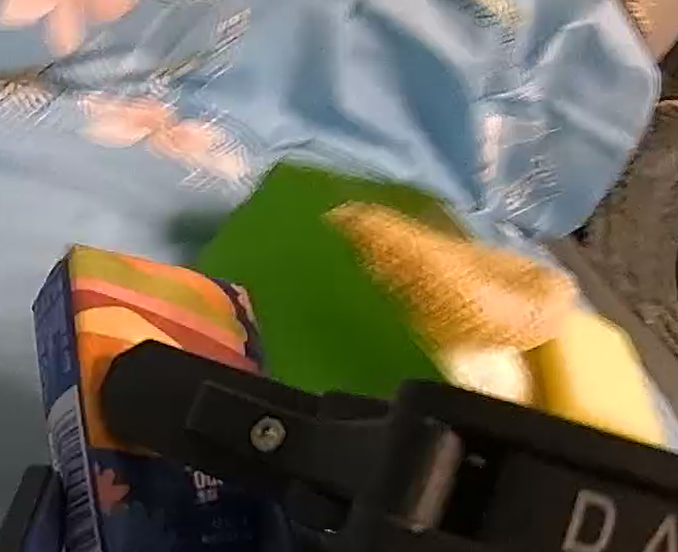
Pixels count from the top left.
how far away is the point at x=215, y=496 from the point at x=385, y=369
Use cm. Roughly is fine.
14 cm

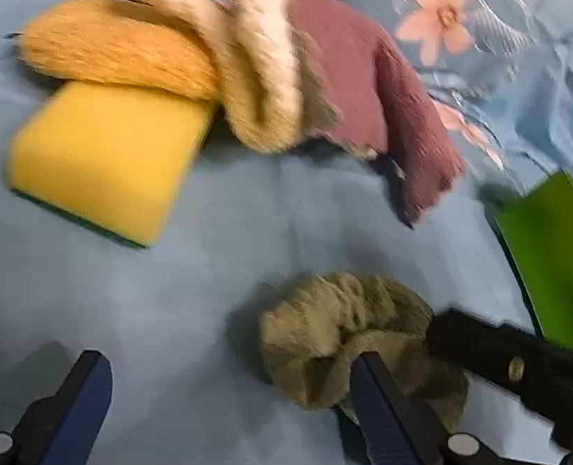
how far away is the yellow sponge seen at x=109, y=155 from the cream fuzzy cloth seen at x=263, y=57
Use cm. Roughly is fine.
7 cm

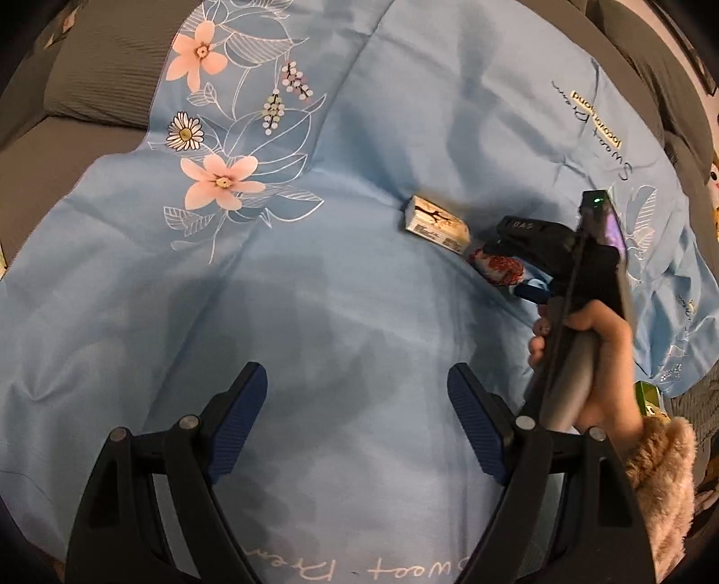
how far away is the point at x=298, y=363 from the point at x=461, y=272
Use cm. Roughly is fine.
20 cm

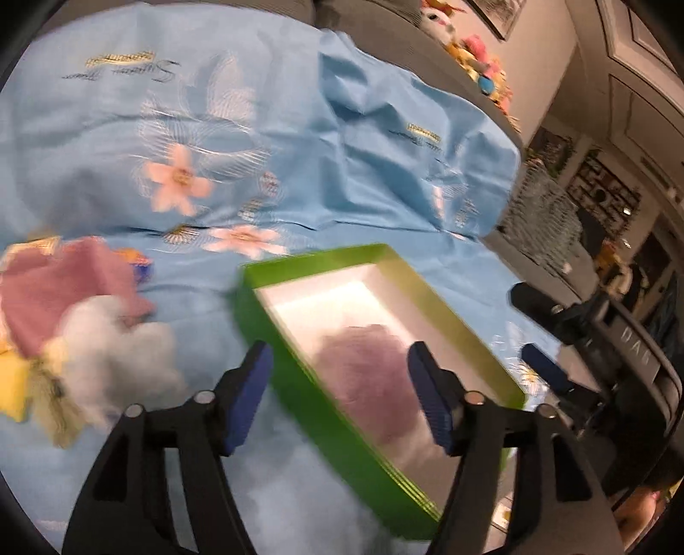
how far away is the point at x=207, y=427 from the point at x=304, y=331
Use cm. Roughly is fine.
20 cm

